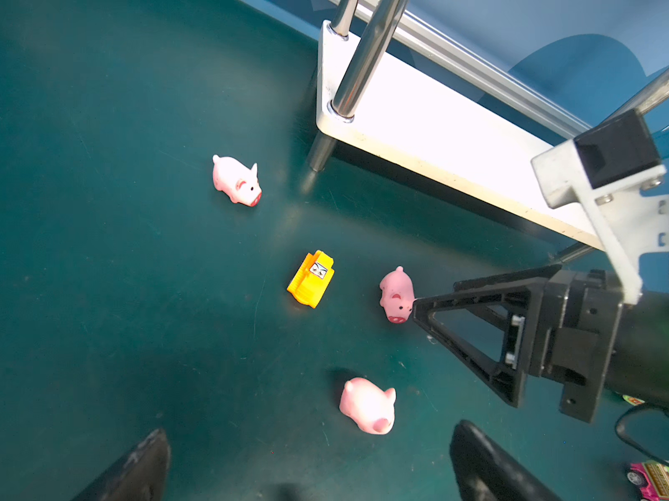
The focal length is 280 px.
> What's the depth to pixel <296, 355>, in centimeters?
21.6 centimeters
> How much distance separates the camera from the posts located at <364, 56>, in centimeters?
25.3 centimeters
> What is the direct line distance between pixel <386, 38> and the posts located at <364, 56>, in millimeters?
19 millimeters
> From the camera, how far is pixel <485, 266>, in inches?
15.6 inches
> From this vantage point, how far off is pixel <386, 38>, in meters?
0.244 meters
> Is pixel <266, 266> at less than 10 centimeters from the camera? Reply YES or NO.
NO
